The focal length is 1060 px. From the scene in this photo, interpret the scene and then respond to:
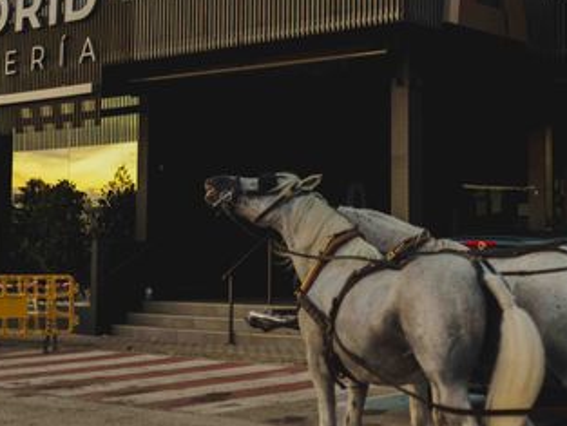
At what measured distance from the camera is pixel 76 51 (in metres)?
21.6

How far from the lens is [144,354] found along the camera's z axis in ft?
55.5

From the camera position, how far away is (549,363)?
6.10m

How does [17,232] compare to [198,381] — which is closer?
[198,381]

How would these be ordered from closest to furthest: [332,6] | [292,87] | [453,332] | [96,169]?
[453,332] → [332,6] → [292,87] → [96,169]

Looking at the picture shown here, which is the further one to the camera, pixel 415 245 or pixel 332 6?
pixel 332 6

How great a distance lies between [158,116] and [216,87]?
4.39ft

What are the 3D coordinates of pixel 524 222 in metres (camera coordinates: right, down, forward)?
(5.14, 0.19, 22.44)

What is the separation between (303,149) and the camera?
82.5 ft

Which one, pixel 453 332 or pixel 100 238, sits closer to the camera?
pixel 453 332

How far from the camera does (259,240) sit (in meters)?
7.06

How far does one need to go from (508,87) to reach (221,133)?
21.6ft

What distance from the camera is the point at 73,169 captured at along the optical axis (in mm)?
27241

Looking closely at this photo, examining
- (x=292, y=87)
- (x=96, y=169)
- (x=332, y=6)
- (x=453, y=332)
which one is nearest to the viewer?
(x=453, y=332)

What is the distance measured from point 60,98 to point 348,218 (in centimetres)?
1622

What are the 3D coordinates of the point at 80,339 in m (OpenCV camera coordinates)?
(-3.61, 2.25, 19.09)

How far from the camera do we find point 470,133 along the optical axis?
23.9 m

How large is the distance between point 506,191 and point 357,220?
17525 mm

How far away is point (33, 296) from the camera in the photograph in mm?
18396

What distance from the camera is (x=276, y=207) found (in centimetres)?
667

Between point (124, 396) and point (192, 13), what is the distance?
9273 mm

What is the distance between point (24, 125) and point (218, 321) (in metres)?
7.12

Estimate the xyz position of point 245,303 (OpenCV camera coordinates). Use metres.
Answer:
(-0.69, 1.64, 19.38)
